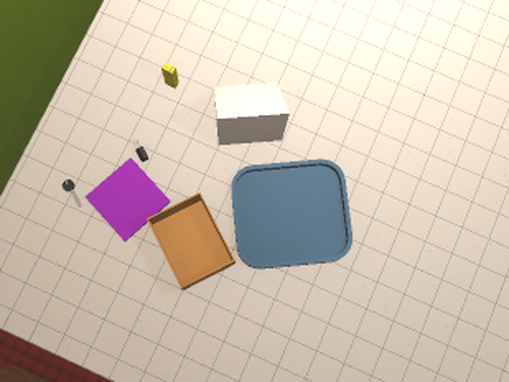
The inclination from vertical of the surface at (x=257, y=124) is 1 deg.
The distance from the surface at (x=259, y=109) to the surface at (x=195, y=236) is 234 mm.
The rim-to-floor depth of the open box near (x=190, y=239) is 57 mm.
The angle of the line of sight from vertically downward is 12 deg.
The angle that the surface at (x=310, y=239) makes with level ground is 0 deg.
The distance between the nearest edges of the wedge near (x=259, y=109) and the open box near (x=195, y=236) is 96 mm.
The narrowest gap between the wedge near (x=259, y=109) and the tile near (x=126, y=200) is 122 mm.
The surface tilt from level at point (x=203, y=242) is 0 deg.
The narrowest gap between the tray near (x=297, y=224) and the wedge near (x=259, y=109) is 42 mm.
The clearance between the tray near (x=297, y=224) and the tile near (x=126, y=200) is 100 mm.
